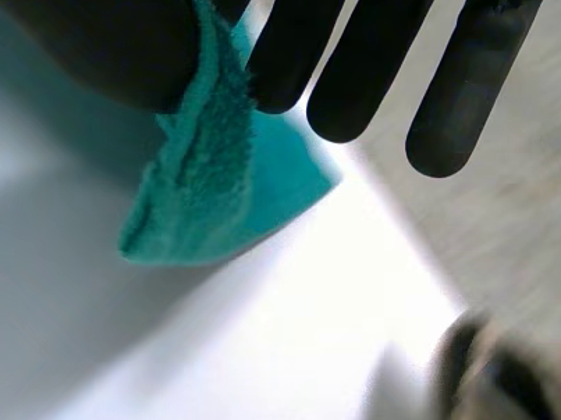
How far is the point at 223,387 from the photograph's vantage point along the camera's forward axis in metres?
0.246

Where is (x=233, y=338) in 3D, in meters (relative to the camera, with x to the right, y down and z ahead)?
(-0.022, 0.060, 0.265)

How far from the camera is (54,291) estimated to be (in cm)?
20.6

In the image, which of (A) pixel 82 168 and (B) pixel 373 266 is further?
(B) pixel 373 266

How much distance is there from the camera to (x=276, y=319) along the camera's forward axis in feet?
0.978

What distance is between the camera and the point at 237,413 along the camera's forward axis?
245 millimetres

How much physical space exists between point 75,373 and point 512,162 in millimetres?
432

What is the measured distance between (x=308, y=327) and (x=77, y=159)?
0.156 meters

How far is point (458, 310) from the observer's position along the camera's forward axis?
1.743ft

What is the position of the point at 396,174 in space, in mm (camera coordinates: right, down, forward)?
(116, -36, 554)

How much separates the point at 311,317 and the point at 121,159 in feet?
0.461

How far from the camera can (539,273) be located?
0.521 m

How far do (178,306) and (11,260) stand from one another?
0.246ft

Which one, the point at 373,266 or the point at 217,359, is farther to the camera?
the point at 373,266

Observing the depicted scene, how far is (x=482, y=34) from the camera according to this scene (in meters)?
0.116

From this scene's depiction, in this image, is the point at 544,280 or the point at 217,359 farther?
the point at 544,280

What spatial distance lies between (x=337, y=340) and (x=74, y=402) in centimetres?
17.5

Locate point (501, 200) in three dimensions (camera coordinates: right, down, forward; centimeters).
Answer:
(20.7, -0.9, 51.8)

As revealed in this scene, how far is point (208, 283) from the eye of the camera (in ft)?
0.884

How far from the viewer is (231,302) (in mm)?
276

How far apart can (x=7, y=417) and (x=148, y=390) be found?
0.053m
